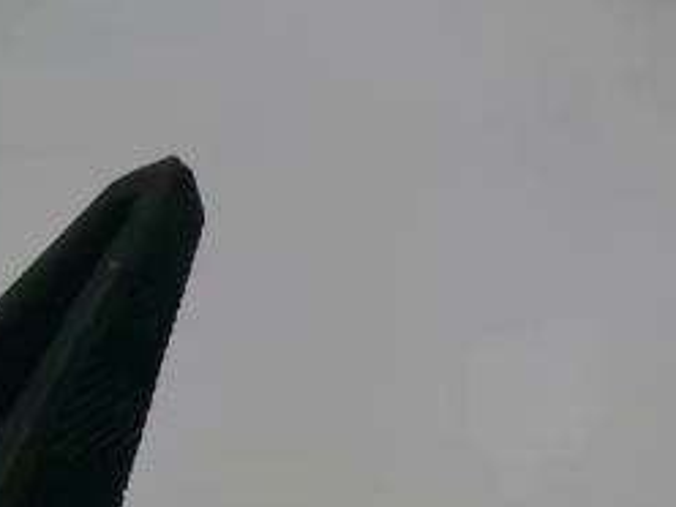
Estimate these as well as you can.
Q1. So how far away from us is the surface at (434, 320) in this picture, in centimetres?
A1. Maybe 29 cm.

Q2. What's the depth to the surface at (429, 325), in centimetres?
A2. 29 cm from the camera.

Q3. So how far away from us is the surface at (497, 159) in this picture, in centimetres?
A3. That's 36 cm.

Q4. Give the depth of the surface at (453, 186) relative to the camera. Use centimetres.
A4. About 34 cm from the camera.

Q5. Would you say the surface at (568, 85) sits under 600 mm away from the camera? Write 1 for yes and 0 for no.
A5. 1

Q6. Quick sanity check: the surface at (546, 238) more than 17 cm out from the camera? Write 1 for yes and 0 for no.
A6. 1

